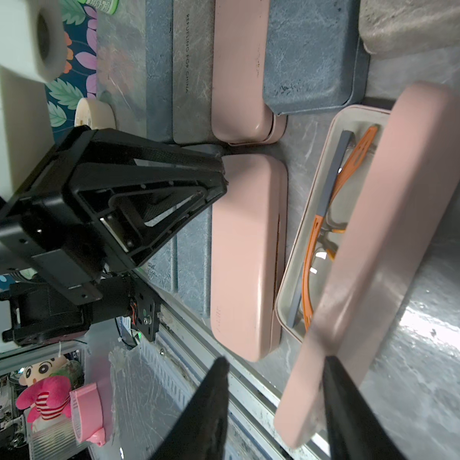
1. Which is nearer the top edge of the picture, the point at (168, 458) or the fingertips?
the fingertips
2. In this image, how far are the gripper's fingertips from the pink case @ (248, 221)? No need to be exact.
about 5 inches
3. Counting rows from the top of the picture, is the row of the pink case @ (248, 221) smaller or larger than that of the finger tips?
smaller
